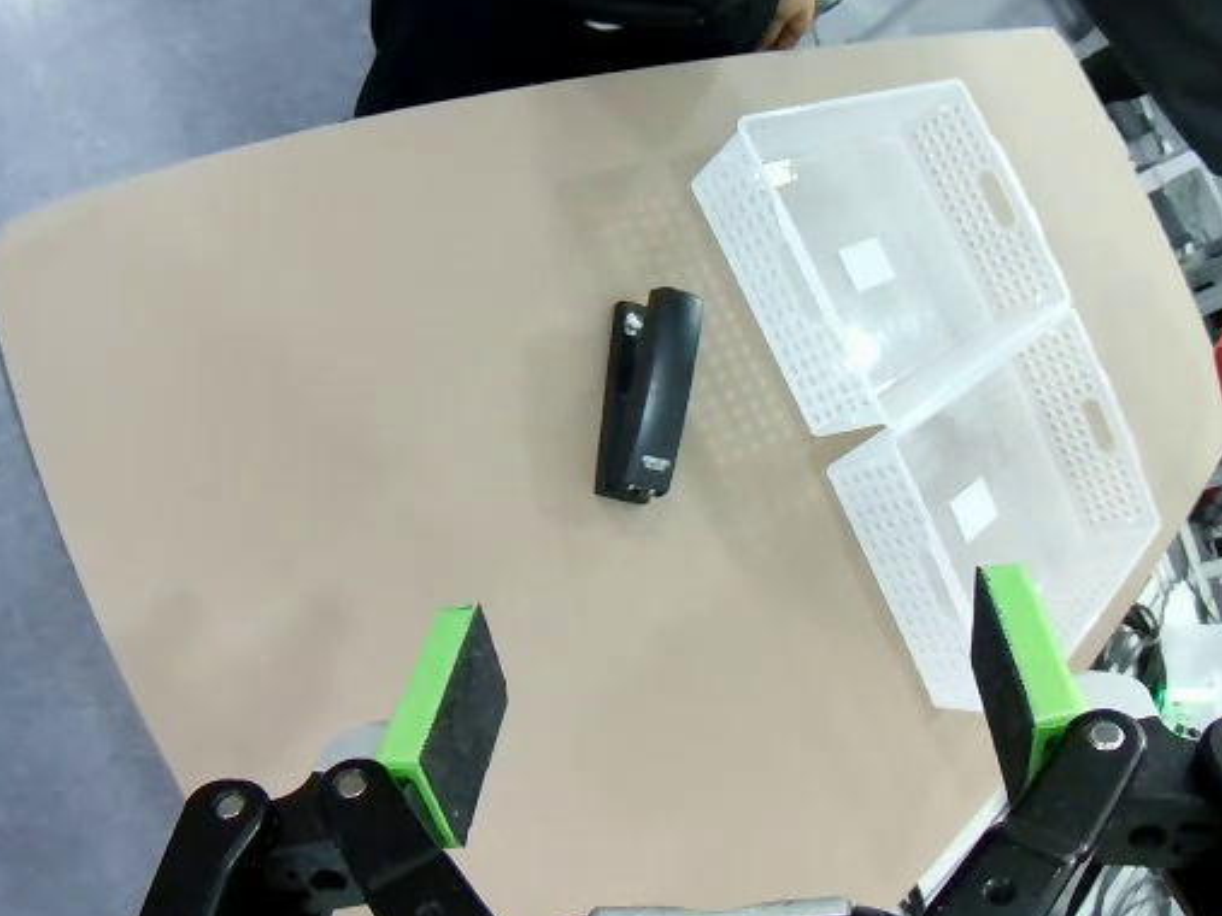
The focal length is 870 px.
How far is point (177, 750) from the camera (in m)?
0.323
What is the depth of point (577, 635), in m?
0.447
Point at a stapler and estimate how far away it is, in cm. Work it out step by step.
Pixel: (647, 391)
Edges: (634, 503), (661, 288)
Apparent size = sqrt((661 - 634)**2 + (503 - 288)**2) = 217 px
True size ~ 11.8 cm
Depth = focal length * true size / apparent size = 870 * 11.8 / 217 = 47.3 cm
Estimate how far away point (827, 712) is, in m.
0.515
